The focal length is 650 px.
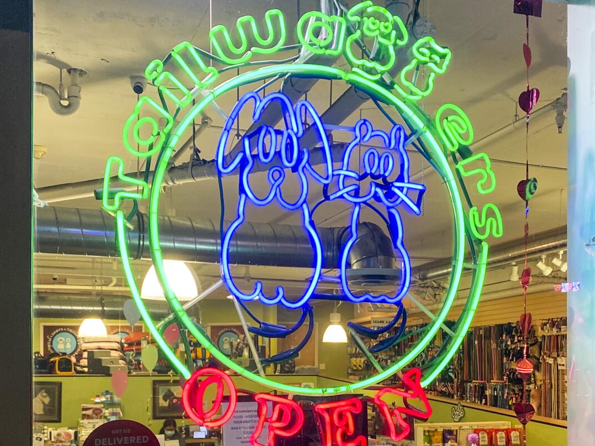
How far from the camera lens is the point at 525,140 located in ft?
13.9

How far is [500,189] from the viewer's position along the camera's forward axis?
8.87ft

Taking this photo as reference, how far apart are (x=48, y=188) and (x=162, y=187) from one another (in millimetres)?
381

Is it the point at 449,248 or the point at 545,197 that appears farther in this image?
the point at 545,197

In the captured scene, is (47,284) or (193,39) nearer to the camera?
(47,284)

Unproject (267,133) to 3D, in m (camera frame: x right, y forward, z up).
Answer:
(-0.11, 2.27, 0.31)

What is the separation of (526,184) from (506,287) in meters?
1.08

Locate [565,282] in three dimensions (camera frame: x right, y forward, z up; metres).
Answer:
(1.06, 2.57, -0.24)

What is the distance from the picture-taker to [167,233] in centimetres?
230

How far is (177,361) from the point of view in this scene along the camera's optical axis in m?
2.13

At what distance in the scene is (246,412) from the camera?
2335mm

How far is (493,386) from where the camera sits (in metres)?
6.90

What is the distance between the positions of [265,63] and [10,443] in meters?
1.48

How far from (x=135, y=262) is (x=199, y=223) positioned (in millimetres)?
436

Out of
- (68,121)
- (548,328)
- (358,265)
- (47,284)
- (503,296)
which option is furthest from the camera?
(548,328)

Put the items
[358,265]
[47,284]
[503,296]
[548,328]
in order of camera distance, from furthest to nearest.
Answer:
[548,328], [503,296], [358,265], [47,284]

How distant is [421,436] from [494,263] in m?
3.96

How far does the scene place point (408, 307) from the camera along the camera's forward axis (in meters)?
2.45

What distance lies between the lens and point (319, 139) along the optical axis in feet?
7.74

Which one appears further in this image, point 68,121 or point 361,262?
point 68,121

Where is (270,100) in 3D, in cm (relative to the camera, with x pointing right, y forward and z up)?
(-9, 226, 43)

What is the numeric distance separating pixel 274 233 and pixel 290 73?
596mm

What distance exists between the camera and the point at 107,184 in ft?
6.74
